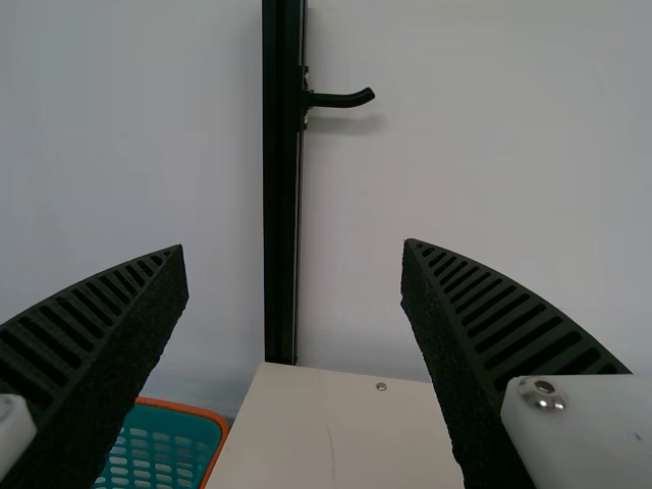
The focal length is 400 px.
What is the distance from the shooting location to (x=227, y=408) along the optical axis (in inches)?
26.67

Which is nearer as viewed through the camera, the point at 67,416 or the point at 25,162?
the point at 67,416

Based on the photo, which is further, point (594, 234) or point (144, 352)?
point (594, 234)

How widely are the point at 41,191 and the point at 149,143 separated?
188 mm

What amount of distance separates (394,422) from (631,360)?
1.172 ft

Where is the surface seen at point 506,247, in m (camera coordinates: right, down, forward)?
(0.239, 0.012, 0.524)

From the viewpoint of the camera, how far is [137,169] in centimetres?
53.3

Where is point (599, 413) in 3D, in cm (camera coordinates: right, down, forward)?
(4.4, 2.8, 6.3)

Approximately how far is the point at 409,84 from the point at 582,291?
363mm

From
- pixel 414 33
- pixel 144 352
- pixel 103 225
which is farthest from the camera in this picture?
pixel 103 225

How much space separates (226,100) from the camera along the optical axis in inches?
19.17

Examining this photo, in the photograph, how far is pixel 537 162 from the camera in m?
0.48

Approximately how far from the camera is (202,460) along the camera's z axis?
54.2cm

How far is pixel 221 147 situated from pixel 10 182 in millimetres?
322

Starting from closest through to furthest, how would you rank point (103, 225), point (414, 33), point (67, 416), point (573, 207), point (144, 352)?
point (67, 416), point (144, 352), point (414, 33), point (573, 207), point (103, 225)

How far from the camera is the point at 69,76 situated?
0.50 m

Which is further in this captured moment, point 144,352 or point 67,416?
point 144,352

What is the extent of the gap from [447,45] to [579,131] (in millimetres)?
187

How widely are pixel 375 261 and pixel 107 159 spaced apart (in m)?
0.39

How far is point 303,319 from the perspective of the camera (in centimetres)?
59.2

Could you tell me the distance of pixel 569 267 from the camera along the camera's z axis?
20.65 inches

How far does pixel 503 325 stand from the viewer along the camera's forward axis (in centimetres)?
8.7

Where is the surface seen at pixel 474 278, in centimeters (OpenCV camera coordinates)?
(3.8, 1.1, 10.3)
